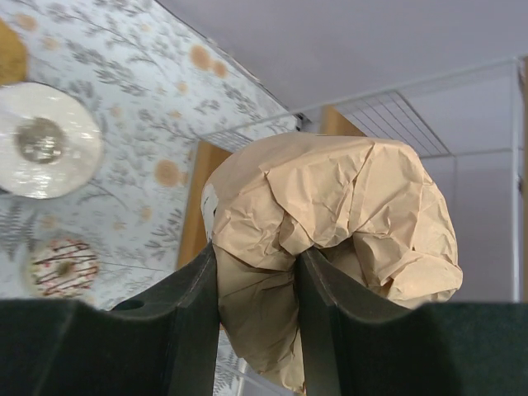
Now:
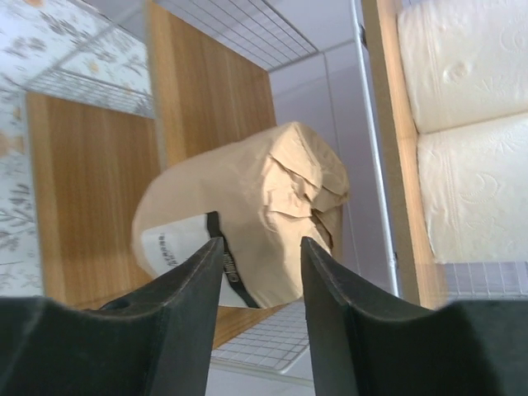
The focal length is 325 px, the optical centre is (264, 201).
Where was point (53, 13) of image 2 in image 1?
[230, 83]
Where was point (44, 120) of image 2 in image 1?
[205, 163]
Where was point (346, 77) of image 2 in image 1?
[471, 178]
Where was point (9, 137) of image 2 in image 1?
[179, 172]
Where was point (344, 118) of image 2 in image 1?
[462, 215]
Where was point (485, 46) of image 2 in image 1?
out of view
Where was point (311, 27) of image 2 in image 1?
[442, 125]
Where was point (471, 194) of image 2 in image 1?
out of view
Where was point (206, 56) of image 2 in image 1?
hidden
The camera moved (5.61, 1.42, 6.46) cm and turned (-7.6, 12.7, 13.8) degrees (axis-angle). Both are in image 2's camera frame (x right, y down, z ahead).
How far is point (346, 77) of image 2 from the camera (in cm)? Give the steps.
Same point in image 1: (471, 178)
Lens distortion: small
With the camera's turn undone = (471, 178) rotated by (7.6, -12.7, -13.8) degrees = (370, 102)
Parallax in y = 102 - 77 = 25 px
Pixels from centre = 102 - 201 = -99 px
Depth = (focal length * move down - pixels from centre * move ahead) / parallax = (325 * 1.42 - (-99) * 6.46) / 25 = (461.5 - (-639.54)) / 25 = 1101.04 / 25 = 44.0 cm
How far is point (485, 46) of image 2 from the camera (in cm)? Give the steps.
Same point in image 1: out of view, so can't triangulate
Depth ≈ 21.5 cm
